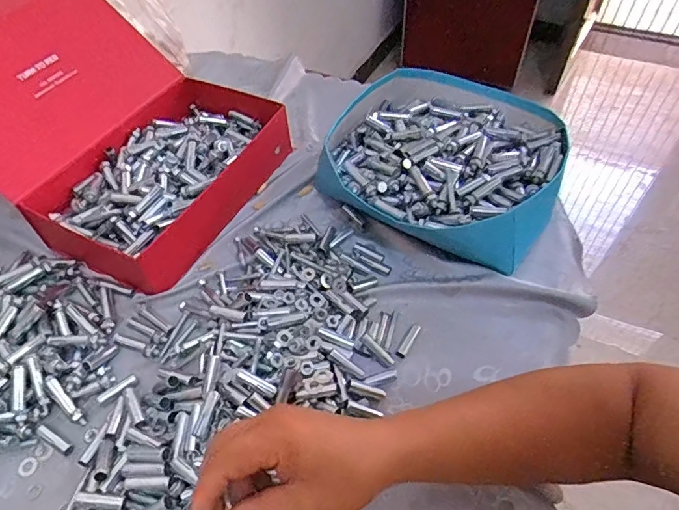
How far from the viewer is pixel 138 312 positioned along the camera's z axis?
0.519 meters

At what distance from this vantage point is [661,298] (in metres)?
1.398

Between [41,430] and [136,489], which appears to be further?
[41,430]

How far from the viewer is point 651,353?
137.6 centimetres

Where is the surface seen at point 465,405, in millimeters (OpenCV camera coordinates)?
(98, 117, 365)

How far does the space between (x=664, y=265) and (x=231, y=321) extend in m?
1.496

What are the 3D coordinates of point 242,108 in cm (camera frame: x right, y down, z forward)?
(-14.2, -21.5, 68.7)

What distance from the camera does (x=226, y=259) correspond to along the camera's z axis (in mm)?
576

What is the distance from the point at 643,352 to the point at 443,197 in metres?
1.217

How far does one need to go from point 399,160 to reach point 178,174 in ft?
0.884

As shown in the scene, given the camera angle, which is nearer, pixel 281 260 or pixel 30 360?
pixel 30 360

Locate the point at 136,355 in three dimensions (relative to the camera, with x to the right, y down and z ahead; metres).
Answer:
(-0.211, 0.105, 0.488)

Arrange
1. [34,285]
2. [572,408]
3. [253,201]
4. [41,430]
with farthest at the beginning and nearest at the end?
1. [253,201]
2. [34,285]
3. [41,430]
4. [572,408]

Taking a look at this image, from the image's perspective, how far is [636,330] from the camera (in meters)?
1.370

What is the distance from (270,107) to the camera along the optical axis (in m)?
0.654

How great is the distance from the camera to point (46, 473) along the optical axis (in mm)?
421

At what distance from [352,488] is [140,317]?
0.317m

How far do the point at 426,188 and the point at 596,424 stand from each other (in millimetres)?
286

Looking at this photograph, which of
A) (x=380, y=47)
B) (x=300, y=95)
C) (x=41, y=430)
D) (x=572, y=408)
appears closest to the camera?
(x=572, y=408)

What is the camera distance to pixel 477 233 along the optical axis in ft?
1.630

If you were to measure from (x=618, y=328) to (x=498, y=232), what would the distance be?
3.658 feet

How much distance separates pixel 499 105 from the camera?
0.655 meters

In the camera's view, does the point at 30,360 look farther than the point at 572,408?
Yes
